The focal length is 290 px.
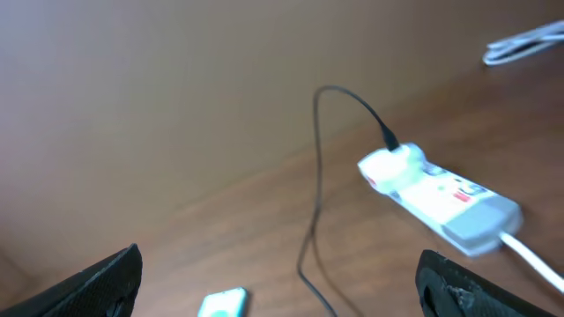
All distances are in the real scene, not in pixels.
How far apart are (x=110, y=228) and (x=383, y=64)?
796 millimetres

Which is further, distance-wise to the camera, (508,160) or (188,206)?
(188,206)

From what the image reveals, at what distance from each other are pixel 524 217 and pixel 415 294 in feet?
0.413

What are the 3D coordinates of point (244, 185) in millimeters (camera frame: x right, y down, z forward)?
(-79, 63, 653)

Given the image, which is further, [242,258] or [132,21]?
[132,21]

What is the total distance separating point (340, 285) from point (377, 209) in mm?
116

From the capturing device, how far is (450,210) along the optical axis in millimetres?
277

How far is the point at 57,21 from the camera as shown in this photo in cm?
54.6

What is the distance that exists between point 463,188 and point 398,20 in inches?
14.46

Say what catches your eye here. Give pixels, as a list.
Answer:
- cable (318, 192)

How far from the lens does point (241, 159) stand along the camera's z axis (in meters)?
0.665

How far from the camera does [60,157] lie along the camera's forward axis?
2.239 feet

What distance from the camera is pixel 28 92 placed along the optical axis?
61.3 centimetres

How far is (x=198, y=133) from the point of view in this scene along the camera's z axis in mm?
640

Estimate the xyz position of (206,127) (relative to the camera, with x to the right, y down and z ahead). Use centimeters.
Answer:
(-16.0, -6.8, 63.3)

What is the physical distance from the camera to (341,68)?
56.6 centimetres

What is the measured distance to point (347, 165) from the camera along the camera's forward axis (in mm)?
501

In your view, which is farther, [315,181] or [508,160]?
[315,181]
